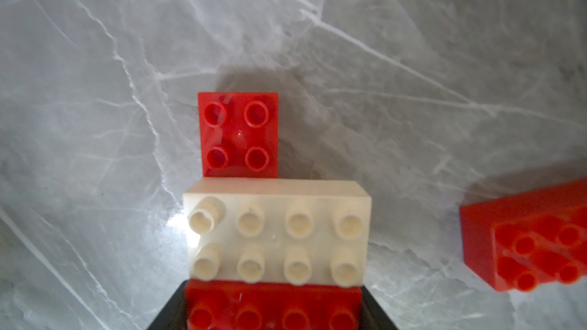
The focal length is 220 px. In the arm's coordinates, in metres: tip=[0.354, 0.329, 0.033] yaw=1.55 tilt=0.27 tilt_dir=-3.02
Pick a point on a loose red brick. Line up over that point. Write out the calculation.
Loose red brick: at (538, 241)
Where the gripper would land: (276, 294)
Gap right in the picture ≈ 0.109 m
Gap up in the picture ≈ 0.022 m
Picture right, in the arm's axes = (cos(yaw), sin(yaw)) = (cos(1.55), sin(1.55)) = (0.021, 1.000)
Picture up, in the arm's axes = (-sin(yaw), cos(yaw)) = (-1.000, 0.021)
Move = gap right × picture right + gap up × picture up = 0.109 × (0.021, 1.000) + 0.022 × (-1.000, 0.021) = (-0.020, 0.109) m
Goal = tip + move = (0.354, 0.329) + (-0.020, 0.109) = (0.334, 0.438) m
Length of the move = √((-0.020)² + 0.109²) = 0.111 m
Lined up before the move (within 0.02 m)? 0.111 ≥ 0.02, so no
